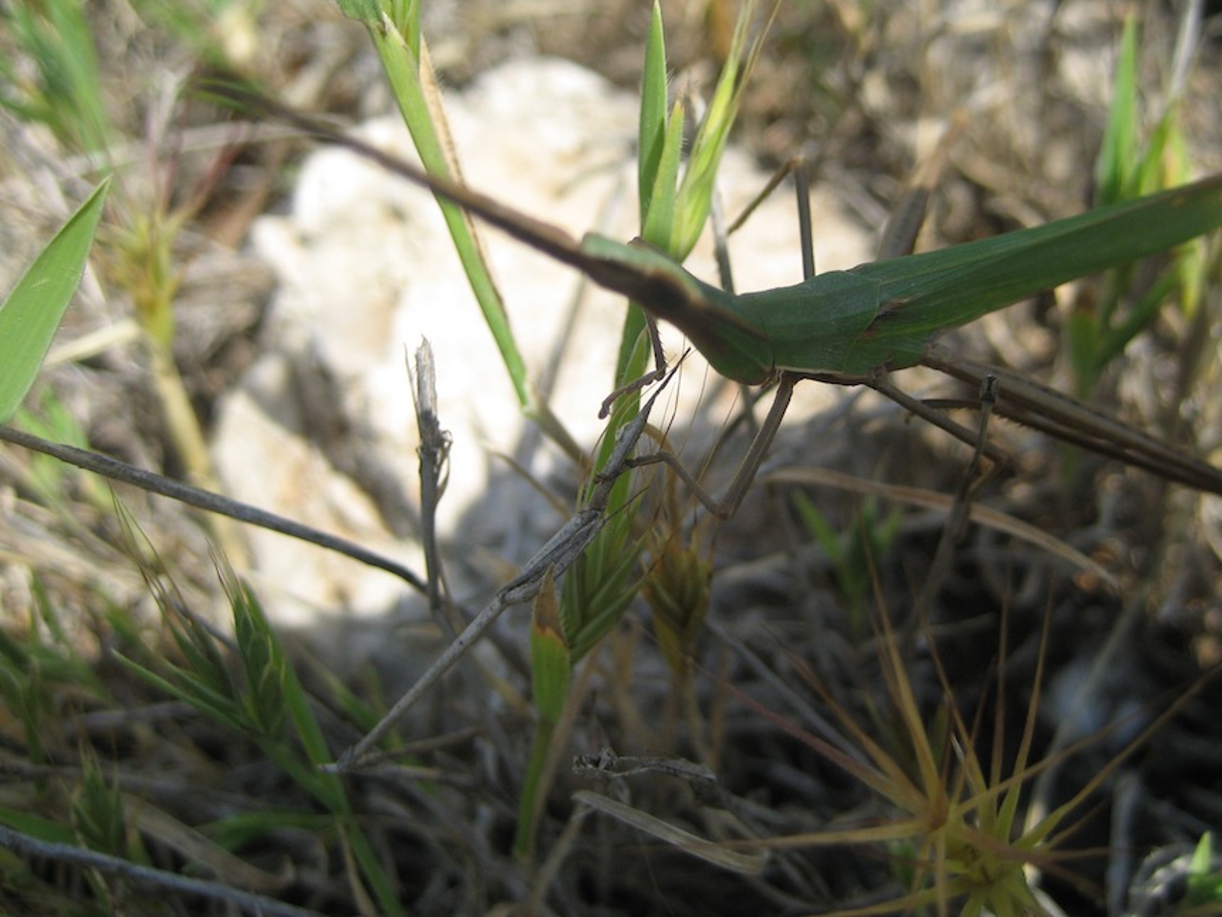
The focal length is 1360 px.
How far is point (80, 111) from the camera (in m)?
0.167
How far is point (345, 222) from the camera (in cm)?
17.8
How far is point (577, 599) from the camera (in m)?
0.111
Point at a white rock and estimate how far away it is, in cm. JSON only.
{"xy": [419, 287], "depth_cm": 17.2}
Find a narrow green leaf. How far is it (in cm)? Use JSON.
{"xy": [651, 113], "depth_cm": 11.6}
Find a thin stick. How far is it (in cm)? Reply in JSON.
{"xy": [516, 587], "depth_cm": 10.8}
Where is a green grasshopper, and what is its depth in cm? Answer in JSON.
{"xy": [881, 303], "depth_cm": 12.8}
